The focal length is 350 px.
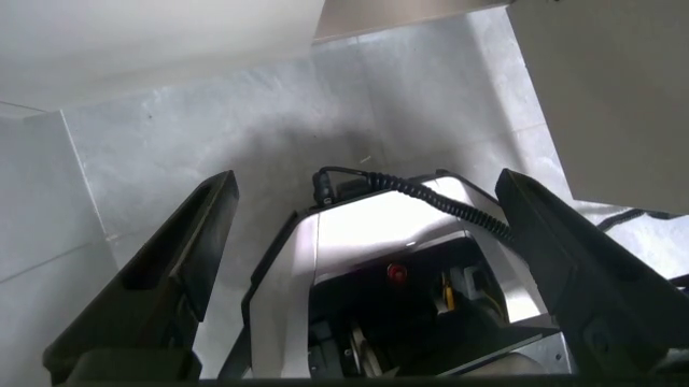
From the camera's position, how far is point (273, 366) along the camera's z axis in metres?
0.489

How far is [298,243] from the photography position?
0.468 m

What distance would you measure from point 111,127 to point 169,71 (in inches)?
10.28

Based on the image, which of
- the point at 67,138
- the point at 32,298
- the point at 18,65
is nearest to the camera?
the point at 18,65

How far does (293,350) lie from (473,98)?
587mm

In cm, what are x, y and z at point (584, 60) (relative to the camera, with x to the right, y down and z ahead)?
(36.2, -20.4, 51.7)

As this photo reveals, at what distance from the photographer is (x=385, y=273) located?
1.692 ft

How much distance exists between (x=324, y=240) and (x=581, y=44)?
0.473 metres

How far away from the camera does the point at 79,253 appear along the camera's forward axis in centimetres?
55.1

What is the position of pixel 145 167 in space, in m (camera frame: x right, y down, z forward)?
(-0.356, -0.053, 0.632)

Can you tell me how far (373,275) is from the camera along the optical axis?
51.2cm

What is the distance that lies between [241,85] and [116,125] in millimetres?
228

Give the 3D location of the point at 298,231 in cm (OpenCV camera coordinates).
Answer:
(-5.8, 4.7, 46.7)

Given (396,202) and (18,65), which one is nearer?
(18,65)

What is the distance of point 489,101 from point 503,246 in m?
0.362

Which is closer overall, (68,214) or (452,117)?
(68,214)

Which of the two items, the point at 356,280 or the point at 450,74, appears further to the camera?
the point at 450,74

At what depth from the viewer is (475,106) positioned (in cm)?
72.4

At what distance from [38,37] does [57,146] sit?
0.379 m

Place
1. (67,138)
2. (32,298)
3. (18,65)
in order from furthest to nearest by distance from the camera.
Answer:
(67,138) > (32,298) > (18,65)

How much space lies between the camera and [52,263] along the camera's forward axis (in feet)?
1.594

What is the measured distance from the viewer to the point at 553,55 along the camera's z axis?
0.560m

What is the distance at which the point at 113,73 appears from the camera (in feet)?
1.252
